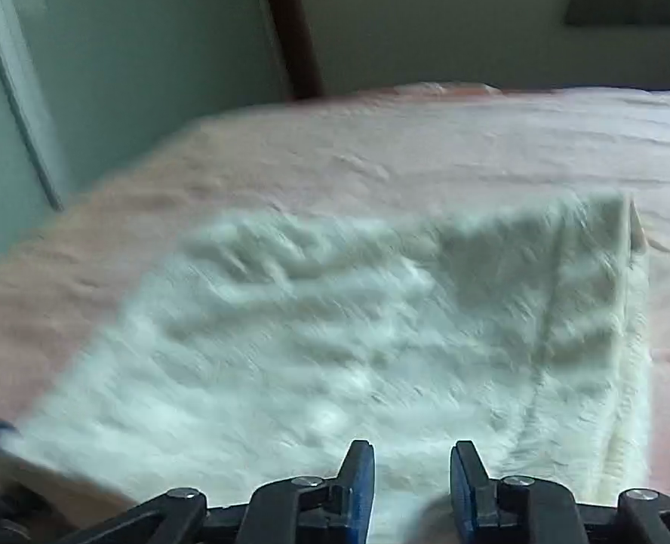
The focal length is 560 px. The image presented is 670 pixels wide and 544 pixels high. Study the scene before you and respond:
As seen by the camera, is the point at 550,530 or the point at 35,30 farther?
the point at 35,30

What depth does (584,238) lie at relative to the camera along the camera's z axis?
0.207 metres

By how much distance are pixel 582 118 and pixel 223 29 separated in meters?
1.004

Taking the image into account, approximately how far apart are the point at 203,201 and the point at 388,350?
1.169 ft

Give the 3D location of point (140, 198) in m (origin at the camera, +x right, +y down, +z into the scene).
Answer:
(-0.215, -0.083, 0.589)

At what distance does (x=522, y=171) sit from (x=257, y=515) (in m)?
0.394

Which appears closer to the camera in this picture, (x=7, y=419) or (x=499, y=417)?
(x=499, y=417)

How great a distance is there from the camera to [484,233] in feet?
0.768

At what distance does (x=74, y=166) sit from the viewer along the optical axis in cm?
96.4

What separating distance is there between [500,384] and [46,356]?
0.325 m

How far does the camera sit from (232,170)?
584mm

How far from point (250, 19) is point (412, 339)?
129.4 cm

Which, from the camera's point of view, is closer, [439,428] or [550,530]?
[550,530]

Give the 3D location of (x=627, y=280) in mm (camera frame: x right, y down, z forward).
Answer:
(108, 1, 189)

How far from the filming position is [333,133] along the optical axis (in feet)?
1.985

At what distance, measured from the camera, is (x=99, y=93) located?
992 millimetres

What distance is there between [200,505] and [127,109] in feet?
3.650

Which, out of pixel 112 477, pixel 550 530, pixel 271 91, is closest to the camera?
pixel 550 530

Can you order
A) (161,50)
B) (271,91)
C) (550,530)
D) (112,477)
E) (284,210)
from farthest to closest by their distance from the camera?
(271,91) → (161,50) → (284,210) → (112,477) → (550,530)

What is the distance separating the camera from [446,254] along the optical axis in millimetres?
228

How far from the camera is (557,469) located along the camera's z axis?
12.6 centimetres

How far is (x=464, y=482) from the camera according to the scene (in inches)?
4.02

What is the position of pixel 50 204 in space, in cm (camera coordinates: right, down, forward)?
(-51.4, -12.9, 91.2)
